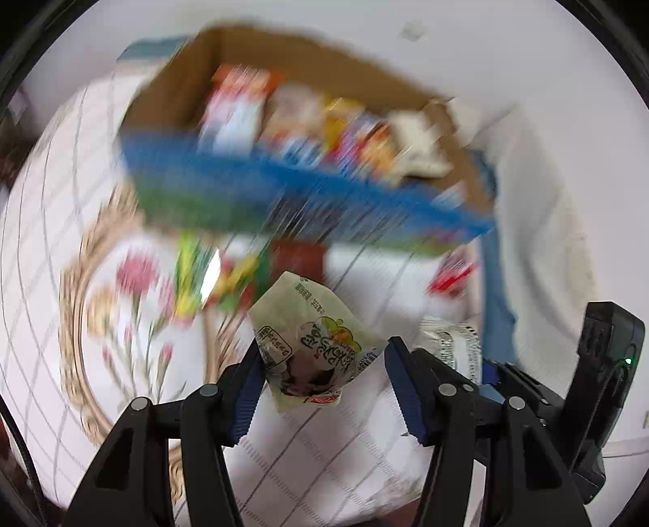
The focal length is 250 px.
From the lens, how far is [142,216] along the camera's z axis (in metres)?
0.19

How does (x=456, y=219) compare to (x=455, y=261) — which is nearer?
(x=456, y=219)

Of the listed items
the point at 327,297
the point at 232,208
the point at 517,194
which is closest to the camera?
the point at 327,297

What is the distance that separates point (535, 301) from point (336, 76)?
1119 millimetres

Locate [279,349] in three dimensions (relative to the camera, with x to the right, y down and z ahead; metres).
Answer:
(-0.019, 0.036, 0.099)

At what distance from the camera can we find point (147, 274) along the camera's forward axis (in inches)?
7.47

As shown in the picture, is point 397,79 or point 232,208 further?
point 397,79

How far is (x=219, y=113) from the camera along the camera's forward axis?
0.20 m

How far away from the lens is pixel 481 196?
0.23 m

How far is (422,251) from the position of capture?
0.908 ft

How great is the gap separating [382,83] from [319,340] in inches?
14.33

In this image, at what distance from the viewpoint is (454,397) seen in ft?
0.21

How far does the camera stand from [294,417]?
213 millimetres

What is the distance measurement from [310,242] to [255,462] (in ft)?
0.78

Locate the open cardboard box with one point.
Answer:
(251,53)

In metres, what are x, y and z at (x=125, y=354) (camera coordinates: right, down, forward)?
(-0.187, 0.083, 0.167)

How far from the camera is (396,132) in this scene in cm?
27.4

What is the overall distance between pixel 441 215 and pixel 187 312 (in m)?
0.24
